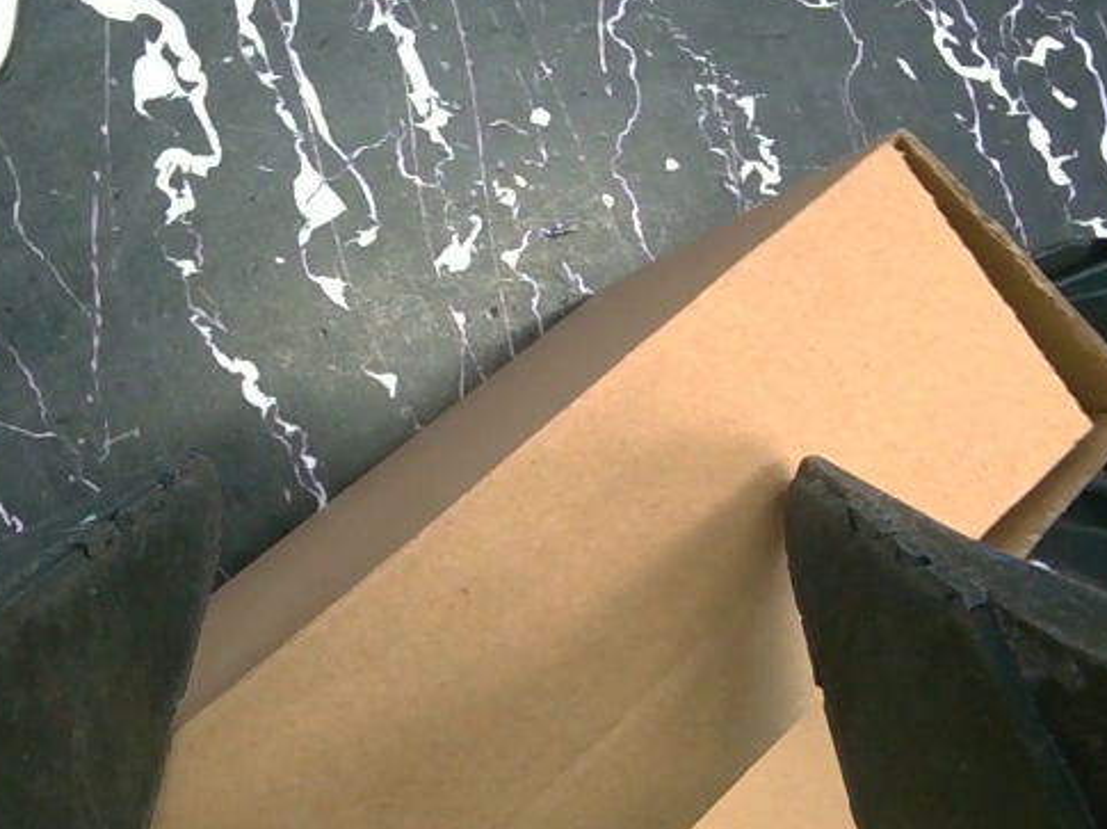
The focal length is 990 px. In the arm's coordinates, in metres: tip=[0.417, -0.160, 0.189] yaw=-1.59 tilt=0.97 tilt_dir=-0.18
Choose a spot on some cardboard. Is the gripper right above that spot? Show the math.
Cardboard: pixel (501, 679)
Where the gripper would land: (498, 462)
Error right in the picture ≈ -0.001 m
Error up in the picture ≈ -0.029 m
Picture right, in the arm's axes = (cos(yaw), sin(yaw)) = (cos(-1.59), sin(-1.59)) = (-0.019, -1.000)
Picture up, in the arm's axes = (-sin(yaw), cos(yaw)) = (1.000, -0.019)
Move = error right × picture right + error up × picture up = -0.001 × (-0.019, -1.000) + (-0.029) × (1.000, -0.019) = (-0.029, 0.002) m
New position = tip + move = (0.417, -0.160) + (-0.029, 0.002) = (0.388, -0.158) m
Distance to move = √((-0.029)² + 0.002²) = 0.029 m
Lined up (within 0.02 m)? 0.029 ≥ 0.02, so no
